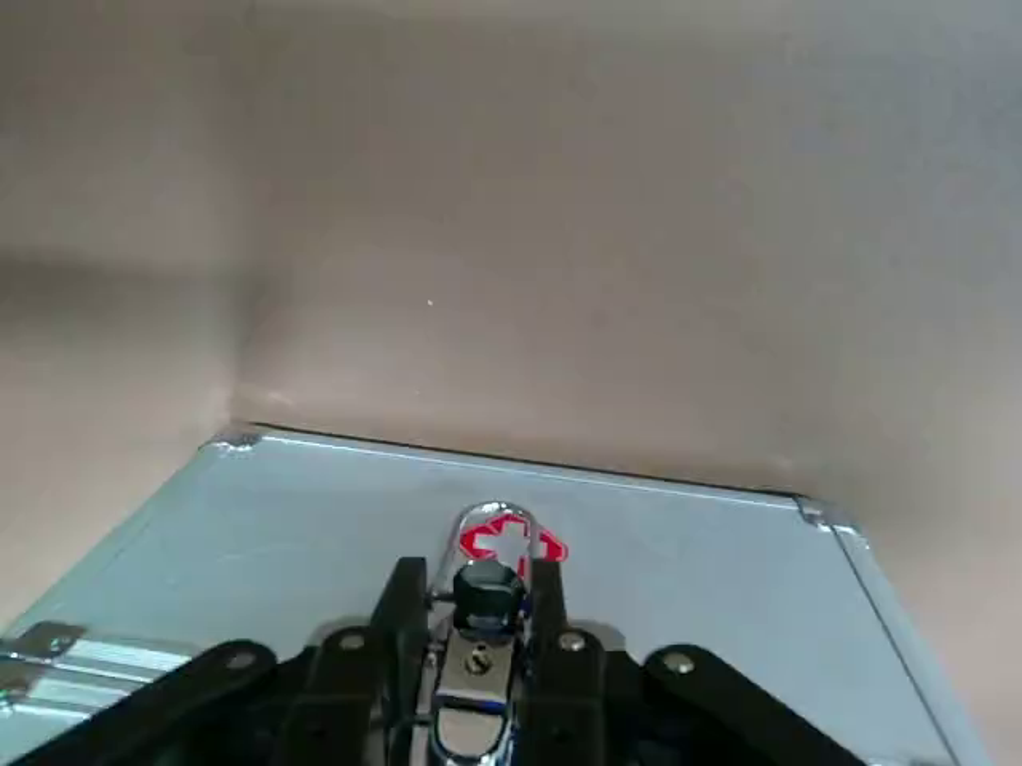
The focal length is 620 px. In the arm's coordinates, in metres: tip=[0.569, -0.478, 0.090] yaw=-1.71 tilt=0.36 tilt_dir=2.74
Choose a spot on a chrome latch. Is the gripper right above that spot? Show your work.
Chrome latch: pixel (470, 712)
Spot straight below the gripper: (481, 592)
Gap right in the image: about 0.002 m
Gap up in the image: about -0.002 m
Image right, in the arm's axes = (cos(yaw), sin(yaw)) = (cos(-1.71), sin(-1.71)) = (-0.139, -0.990)
Image up, in the arm's axes = (-sin(yaw), cos(yaw)) = (0.990, -0.139)
Move = gap right * image right + gap up * image up = 0.002 * (-0.139, -0.990) + (-0.002) * (0.990, -0.139) = (-0.002, -0.002) m
Target = tip + move = (0.569, -0.478) + (-0.002, -0.002) = (0.567, -0.480) m
Distance to move = sqrt((-0.002)^2 + (-0.002)^2) = 0.003 m
Lined up (within 0.02 m)? 0.003 < 0.02, so yes
